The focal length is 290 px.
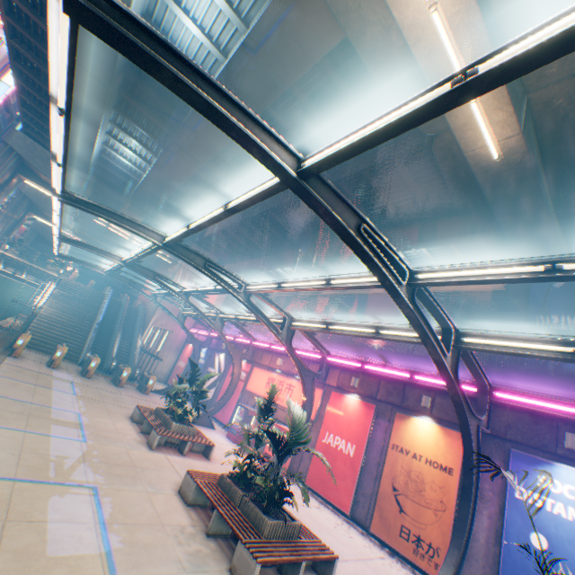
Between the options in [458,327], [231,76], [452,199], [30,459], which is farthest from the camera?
[458,327]

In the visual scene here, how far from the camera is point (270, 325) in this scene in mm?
12766

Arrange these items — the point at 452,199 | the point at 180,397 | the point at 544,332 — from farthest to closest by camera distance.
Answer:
the point at 544,332, the point at 180,397, the point at 452,199

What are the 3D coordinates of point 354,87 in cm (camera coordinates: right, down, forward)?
(274, -819, 1178)

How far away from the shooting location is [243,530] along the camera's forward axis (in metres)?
6.48

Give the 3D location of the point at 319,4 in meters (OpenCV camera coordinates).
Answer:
(0.92, -8.14, 8.28)

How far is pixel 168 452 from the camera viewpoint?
11266 millimetres

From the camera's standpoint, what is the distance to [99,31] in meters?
3.01

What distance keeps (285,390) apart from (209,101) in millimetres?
15812

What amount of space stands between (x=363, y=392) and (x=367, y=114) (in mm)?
12431

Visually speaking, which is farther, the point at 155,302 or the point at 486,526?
the point at 155,302

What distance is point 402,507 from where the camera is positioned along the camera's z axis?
10.2 meters

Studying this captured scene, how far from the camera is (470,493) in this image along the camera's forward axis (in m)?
8.15

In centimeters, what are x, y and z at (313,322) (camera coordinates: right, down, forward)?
(111, 153, 1242)

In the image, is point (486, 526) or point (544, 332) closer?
point (486, 526)

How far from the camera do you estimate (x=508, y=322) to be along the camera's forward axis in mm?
29016

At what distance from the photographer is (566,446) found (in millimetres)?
8102

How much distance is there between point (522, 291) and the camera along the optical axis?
15.8 m

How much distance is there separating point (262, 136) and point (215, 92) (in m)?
0.79

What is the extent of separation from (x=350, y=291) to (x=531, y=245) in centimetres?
1548

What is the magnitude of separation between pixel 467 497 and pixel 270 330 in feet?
27.9

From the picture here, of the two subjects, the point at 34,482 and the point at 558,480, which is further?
the point at 558,480

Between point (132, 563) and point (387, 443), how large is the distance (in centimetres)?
951
